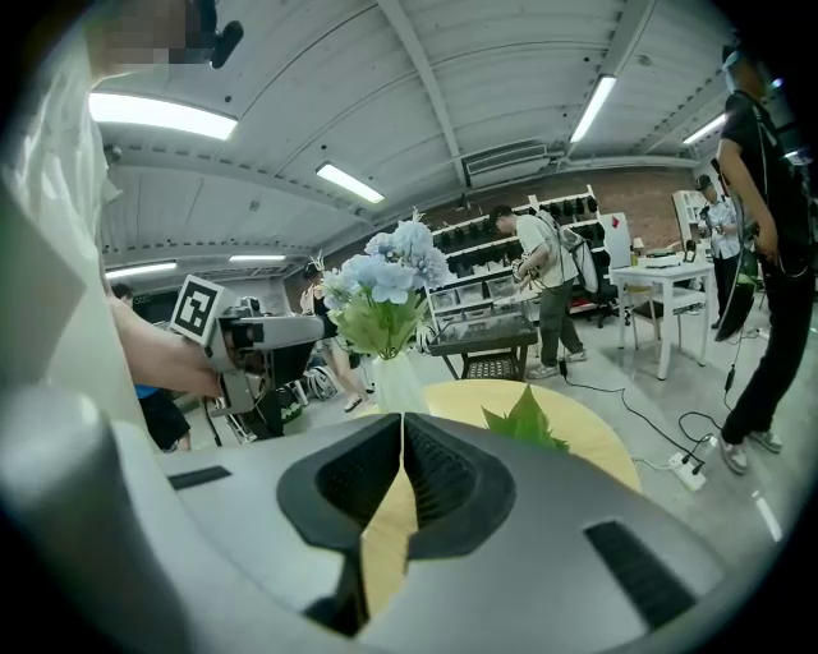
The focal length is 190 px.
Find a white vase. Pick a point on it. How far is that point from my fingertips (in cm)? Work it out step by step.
Where the fingertips would meet: at (394, 412), depth: about 10.7 cm
White vase: at (399, 391), depth: about 24.2 cm
Forward = object depth - fingertip depth = 24.2 - 10.7 = 13.5 cm
Right of the fingertips: about -0.2 cm
Down from the fingertips: about 3.8 cm
Distance = sqrt(forward^2 + right^2 + down^2) = sqrt(13.5^2 + (-0.2)^2 + 3.8^2) = 14.0 cm
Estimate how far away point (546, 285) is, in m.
1.311
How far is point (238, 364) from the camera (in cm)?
17.3
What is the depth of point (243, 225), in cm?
245.4
